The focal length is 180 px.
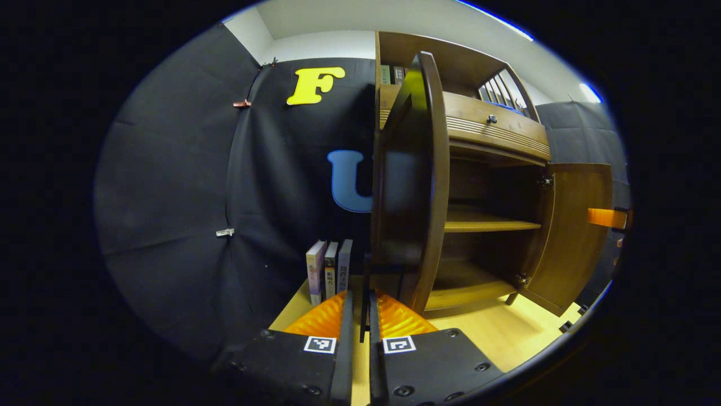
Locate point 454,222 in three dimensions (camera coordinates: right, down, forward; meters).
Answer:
(0.263, 0.051, 0.449)

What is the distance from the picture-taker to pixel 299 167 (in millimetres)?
772

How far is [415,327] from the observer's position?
0.072 meters

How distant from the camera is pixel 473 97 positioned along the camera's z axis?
0.650 m

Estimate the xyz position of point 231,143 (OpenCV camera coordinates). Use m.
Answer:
(-0.621, -0.347, 0.667)

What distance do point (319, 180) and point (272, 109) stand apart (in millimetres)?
511

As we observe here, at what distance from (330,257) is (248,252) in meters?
0.544

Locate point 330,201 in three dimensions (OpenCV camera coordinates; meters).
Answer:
(-0.130, -0.024, 0.800)

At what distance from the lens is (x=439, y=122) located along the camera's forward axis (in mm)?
98

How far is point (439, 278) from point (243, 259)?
3.018ft

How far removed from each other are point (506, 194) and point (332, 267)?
73.8 centimetres

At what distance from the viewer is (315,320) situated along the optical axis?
82 millimetres

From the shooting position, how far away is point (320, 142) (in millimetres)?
762

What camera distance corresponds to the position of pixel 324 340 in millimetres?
61

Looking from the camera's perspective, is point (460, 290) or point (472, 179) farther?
point (472, 179)

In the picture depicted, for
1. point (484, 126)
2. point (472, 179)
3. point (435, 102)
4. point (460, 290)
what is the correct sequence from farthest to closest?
point (472, 179) → point (460, 290) → point (484, 126) → point (435, 102)

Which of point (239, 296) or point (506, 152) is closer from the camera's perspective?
point (506, 152)

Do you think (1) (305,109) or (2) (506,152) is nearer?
(2) (506,152)

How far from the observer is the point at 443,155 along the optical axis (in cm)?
10.1

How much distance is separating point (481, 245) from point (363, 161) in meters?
0.733

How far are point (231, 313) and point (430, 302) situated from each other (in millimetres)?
967

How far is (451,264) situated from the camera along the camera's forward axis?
28.52 inches

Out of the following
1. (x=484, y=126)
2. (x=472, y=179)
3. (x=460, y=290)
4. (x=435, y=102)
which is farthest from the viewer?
(x=472, y=179)
